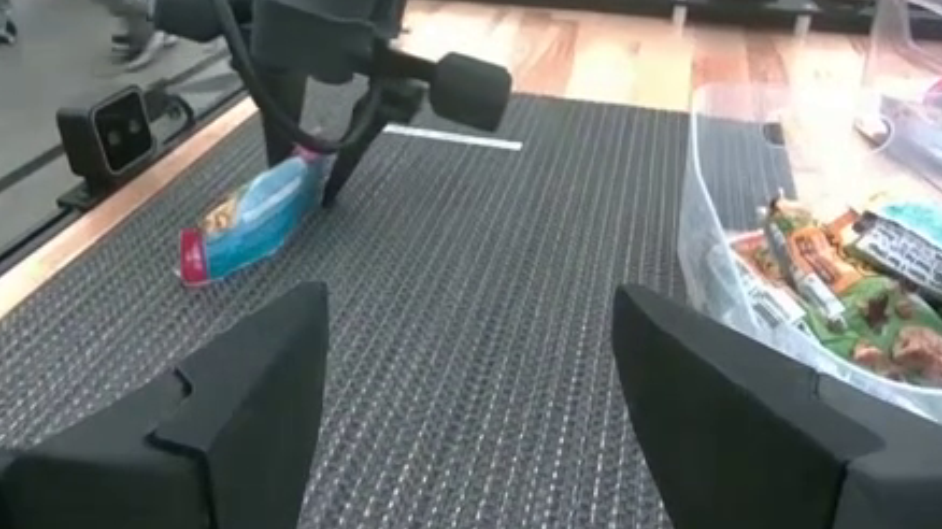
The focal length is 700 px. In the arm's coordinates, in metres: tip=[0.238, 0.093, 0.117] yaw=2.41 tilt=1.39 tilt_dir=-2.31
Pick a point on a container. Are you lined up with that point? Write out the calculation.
Container: at (745, 130)
Where the gripper would land if it went straight down: below the picture
Error right in the picture: about 0.219 m
Error up in the picture: about 0.340 m
Picture right, in the arm's axes = (cos(yaw), sin(yaw)) = (cos(2.41), sin(2.41)) = (-0.744, 0.668)
Picture up, in the arm's axes = (-sin(yaw), cos(yaw)) = (-0.668, -0.744)
Move = error right * picture right + error up * picture up = 0.219 * (-0.744, 0.668) + 0.340 * (-0.668, -0.744) = (-0.390, -0.107) m
Goal = tip + move = (0.238, 0.093) + (-0.390, -0.107) = (-0.152, -0.014) m
Length of the move = sqrt((-0.390)^2 + (-0.107)^2) = 0.404 m
Lined up (within 0.02 m)? 0.404 >= 0.02, so no
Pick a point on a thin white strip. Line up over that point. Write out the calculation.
Thin white strip: at (512, 145)
Where the gripper would land if it went straight down: below the picture
Error right in the picture: about 0.061 m
Error up in the picture: about 0.329 m
Picture right, in the arm's axes = (cos(yaw), sin(yaw)) = (cos(2.41), sin(2.41)) = (-0.744, 0.668)
Picture up, in the arm's axes = (-sin(yaw), cos(yaw)) = (-0.668, -0.744)
Move = error right * picture right + error up * picture up = 0.061 * (-0.744, 0.668) + 0.329 * (-0.668, -0.744) = (-0.265, -0.204) m
Goal = tip + move = (0.238, 0.093) + (-0.265, -0.204) = (-0.027, -0.111) m
Length of the move = sqrt((-0.265)^2 + (-0.204)^2) = 0.334 m
Lined up already (within 0.02 m)? 0.334 >= 0.02, so no
